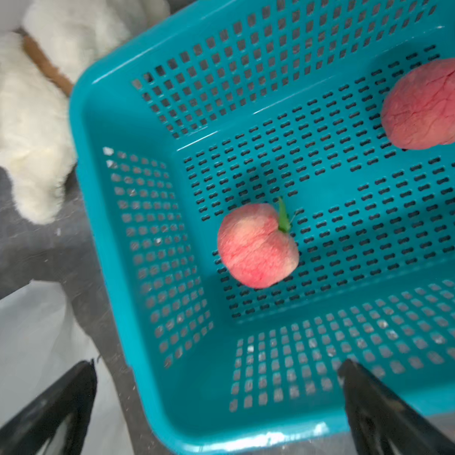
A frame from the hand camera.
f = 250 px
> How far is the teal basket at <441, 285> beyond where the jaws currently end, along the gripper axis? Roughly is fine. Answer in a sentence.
The teal basket at <441, 285> lies ahead of the gripper tips, along the gripper axis, by 10 centimeters.
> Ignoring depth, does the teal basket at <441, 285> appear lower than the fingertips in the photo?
No.
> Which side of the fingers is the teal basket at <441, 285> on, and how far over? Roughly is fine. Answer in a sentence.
Lining my fingers up with the teal basket at <441, 285> takes a sideways move of 18 centimeters right.
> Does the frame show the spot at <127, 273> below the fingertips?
No.
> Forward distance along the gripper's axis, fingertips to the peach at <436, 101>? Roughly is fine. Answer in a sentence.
Projected onto the approach axis, the distance from the fingertips to the peach at <436, 101> comes to 14 centimeters.
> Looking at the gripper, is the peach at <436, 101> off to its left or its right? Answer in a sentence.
Relative to the end effector, the peach at <436, 101> falls on the right.
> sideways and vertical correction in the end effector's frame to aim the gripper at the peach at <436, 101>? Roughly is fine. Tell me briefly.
Move the gripper 15 centimeters right and 8 centimeters up.
